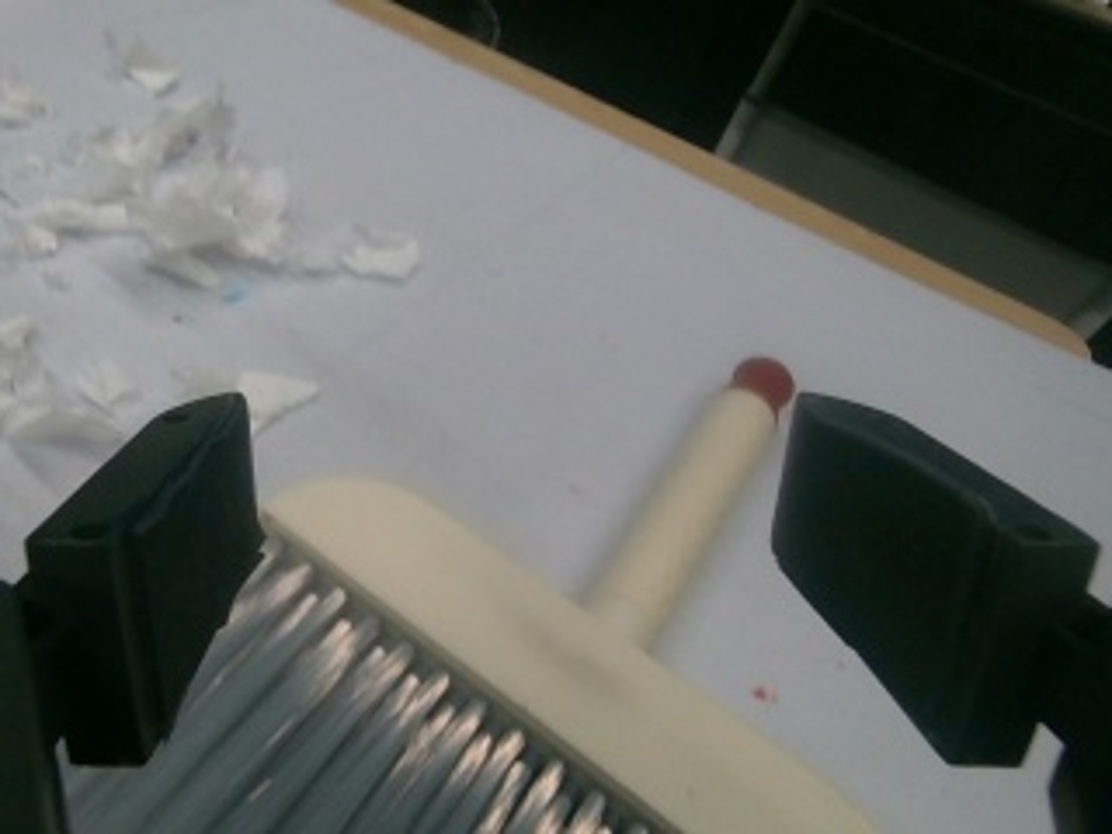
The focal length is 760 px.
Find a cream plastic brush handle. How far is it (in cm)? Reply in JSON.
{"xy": [634, 595], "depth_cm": 20.6}
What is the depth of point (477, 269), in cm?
30.4
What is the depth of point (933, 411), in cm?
31.2
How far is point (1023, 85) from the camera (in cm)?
127.3
